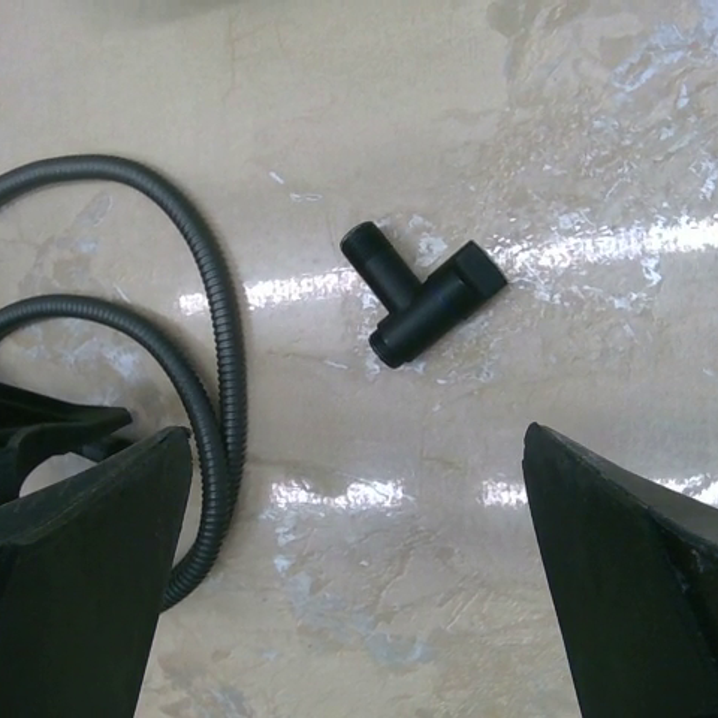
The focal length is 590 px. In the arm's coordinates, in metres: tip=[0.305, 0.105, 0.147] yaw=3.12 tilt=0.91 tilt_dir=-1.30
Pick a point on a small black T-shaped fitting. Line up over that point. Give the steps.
Small black T-shaped fitting: pixel (421, 299)
Where the gripper would land: (459, 400)
Offset right in the picture ~ -0.012 m
Offset up in the picture ~ 0.045 m
Picture right, in the arm's axes = (cos(yaw), sin(yaw)) = (cos(3.12), sin(3.12)) = (-1.000, 0.022)
Picture up, in the arm's axes = (-sin(yaw), cos(yaw)) = (-0.022, -1.000)
Move = offset right * picture right + offset up * picture up = -0.012 * (-1.000, 0.022) + 0.045 * (-0.022, -1.000) = (0.011, -0.045) m
Target = tip + move = (0.305, 0.105) + (0.011, -0.045) = (0.316, 0.060) m
Length of the move = sqrt(0.011**2 + (-0.045)**2) = 0.046 m
Lined up before moving (within 0.02 m)? 0.046 >= 0.02, so no
